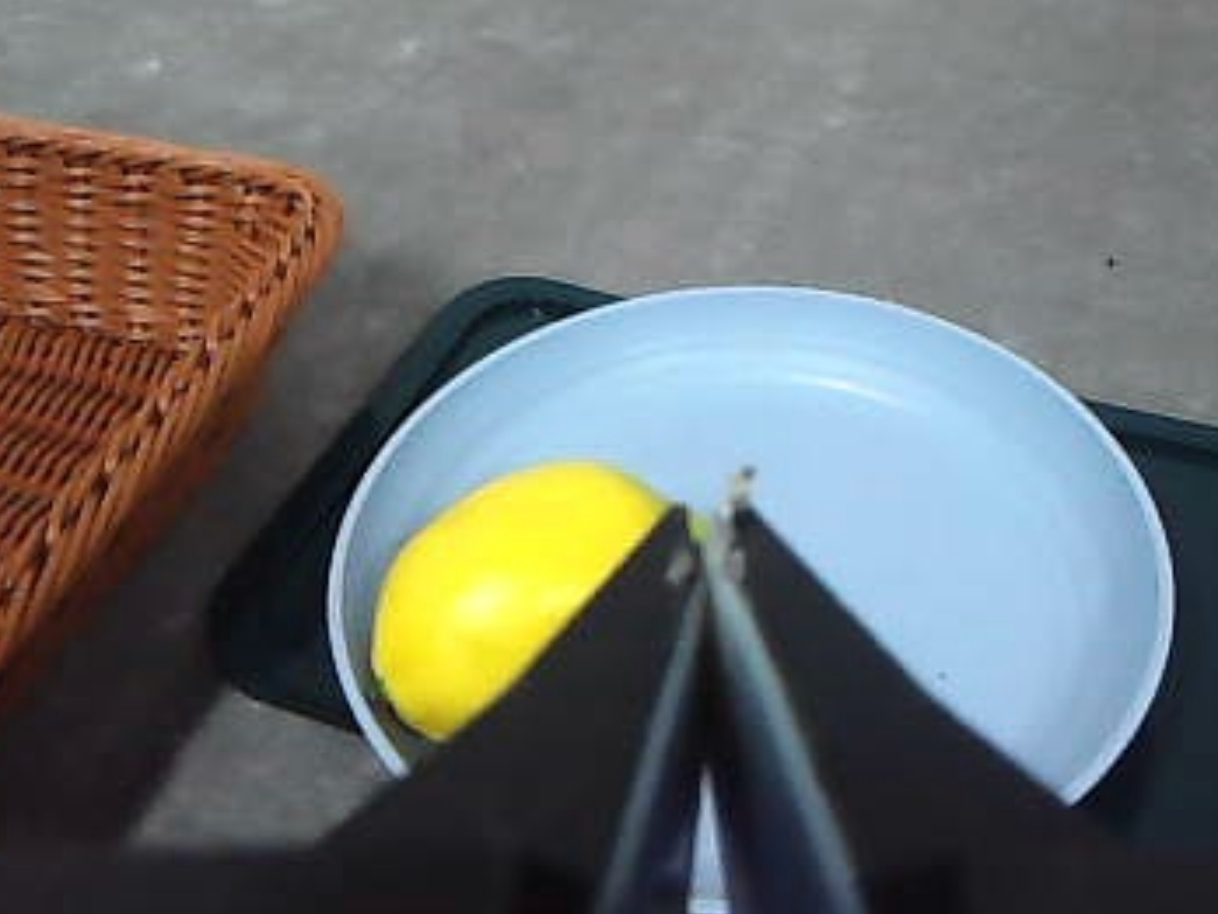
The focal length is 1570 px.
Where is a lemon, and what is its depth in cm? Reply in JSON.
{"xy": [512, 562], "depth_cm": 33.9}
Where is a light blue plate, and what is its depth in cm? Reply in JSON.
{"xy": [932, 474], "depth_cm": 42.3}
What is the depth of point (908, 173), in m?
0.555
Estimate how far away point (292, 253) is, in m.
0.429
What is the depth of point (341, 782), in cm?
36.6
